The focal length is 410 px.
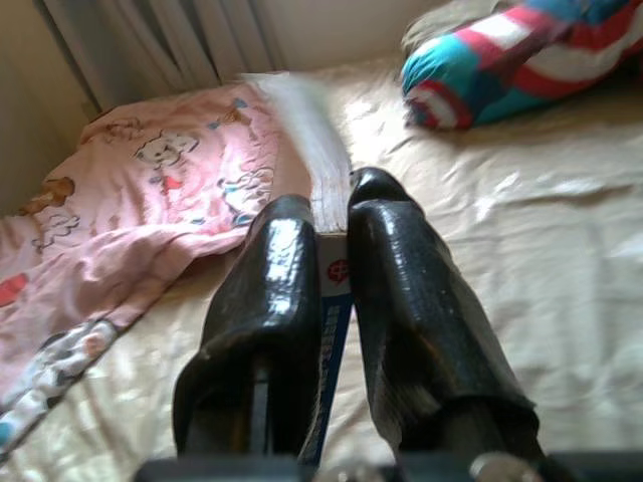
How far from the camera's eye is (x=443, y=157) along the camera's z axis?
0.82 meters

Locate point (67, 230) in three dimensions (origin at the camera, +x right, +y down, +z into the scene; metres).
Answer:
(-0.522, -0.013, 0.831)

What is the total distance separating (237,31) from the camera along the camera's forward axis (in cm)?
131.9

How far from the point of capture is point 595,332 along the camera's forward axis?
18.55 inches

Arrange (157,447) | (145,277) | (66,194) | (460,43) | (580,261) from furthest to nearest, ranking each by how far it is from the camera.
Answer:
(66,194)
(460,43)
(145,277)
(580,261)
(157,447)

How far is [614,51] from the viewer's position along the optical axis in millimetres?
763

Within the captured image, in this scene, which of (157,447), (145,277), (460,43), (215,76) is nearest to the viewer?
(157,447)

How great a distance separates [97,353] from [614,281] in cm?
73.1

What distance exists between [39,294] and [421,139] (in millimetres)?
786

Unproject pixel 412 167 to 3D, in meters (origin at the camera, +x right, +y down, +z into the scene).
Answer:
(0.193, -0.142, 0.816)

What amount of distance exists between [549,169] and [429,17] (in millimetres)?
607

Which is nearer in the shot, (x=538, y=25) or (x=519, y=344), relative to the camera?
(x=519, y=344)

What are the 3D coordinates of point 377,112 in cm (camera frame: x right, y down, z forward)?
(15.4, -32.1, 103.3)

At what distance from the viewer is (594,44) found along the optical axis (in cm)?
75.8

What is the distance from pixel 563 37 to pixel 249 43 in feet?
3.13

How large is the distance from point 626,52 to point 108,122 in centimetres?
133.9

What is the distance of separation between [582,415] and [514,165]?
0.48 meters

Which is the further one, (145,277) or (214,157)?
(214,157)

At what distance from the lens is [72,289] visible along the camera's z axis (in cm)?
64.3

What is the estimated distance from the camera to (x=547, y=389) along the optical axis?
43.4 cm

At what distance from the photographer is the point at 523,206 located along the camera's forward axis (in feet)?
2.18

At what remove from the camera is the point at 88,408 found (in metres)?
0.53

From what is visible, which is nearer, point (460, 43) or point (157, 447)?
point (157, 447)
